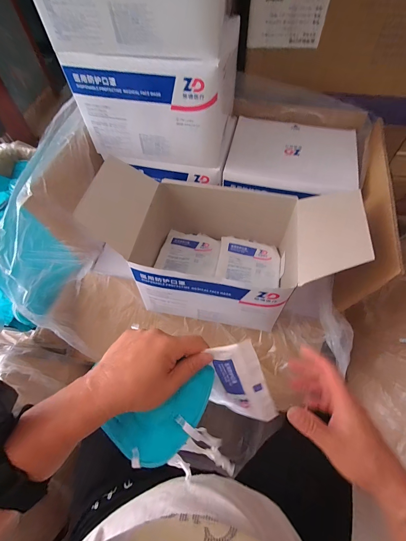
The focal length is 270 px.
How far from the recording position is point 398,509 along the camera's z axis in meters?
0.238

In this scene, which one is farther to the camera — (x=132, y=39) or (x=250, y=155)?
(x=250, y=155)

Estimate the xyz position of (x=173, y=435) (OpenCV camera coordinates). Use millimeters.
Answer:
(-30, 166, 271)

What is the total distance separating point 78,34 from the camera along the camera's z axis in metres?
0.400

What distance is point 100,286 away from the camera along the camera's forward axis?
60.8 centimetres

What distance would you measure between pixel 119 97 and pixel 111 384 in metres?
0.456

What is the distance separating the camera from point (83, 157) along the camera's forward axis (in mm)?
556

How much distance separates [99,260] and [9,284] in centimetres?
21.4

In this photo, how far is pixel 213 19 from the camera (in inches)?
14.55

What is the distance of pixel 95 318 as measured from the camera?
1.982 ft

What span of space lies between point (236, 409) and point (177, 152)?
45.9 centimetres

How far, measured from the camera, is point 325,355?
549mm

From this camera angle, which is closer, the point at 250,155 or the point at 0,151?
the point at 250,155

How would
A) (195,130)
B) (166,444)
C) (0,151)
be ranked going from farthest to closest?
(0,151)
(195,130)
(166,444)

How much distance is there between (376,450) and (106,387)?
0.260 meters

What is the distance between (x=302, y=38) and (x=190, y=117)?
0.297 m

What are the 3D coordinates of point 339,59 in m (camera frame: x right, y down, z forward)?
(0.277, -0.430, 0.549)

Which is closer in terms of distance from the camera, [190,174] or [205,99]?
[205,99]

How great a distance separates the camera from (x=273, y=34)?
1.735 feet

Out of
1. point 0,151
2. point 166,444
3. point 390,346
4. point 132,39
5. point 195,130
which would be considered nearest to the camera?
point 166,444

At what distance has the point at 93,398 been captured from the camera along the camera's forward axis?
0.237 m

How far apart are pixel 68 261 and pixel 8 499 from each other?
391 mm

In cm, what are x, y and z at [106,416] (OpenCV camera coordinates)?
(-8.7, 13.1, 24.1)
